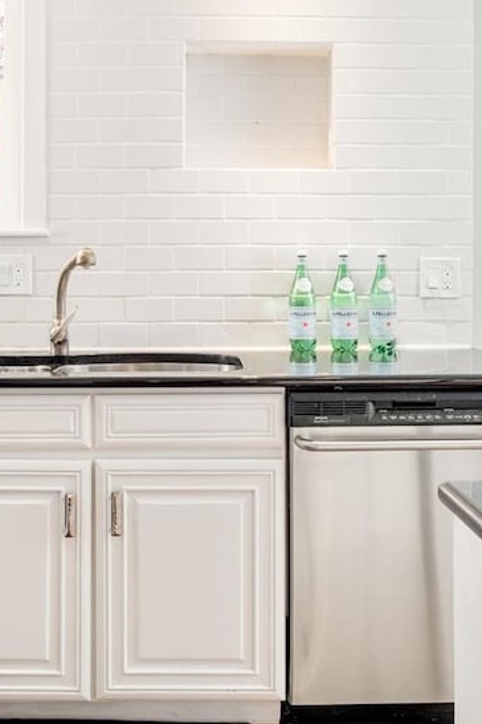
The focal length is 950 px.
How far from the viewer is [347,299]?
2874mm

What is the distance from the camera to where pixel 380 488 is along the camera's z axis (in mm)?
2465

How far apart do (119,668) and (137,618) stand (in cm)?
13

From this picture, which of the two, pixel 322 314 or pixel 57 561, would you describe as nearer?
pixel 57 561

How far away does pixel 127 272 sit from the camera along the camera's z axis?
9.81 feet

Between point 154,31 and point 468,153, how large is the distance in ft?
3.56

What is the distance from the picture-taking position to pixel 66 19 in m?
2.89

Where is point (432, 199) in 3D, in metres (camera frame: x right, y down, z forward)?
(0.62, -0.53, 3.05)

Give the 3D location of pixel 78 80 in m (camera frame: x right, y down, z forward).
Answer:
(-0.51, -0.89, 2.91)

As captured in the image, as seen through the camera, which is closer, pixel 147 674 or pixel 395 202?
pixel 147 674

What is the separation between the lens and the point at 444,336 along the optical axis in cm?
311

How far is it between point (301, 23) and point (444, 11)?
0.47 meters

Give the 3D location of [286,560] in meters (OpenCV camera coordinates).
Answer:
(0.11, 0.50, 2.48)

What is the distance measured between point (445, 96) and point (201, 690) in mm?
1917

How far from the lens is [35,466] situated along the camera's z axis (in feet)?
7.88

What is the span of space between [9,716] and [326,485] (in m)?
1.01

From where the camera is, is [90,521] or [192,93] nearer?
[90,521]

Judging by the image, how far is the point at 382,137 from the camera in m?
3.02

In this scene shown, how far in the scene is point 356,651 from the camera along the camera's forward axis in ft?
8.21

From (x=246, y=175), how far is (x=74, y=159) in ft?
1.81

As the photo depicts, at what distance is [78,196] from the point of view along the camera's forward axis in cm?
296
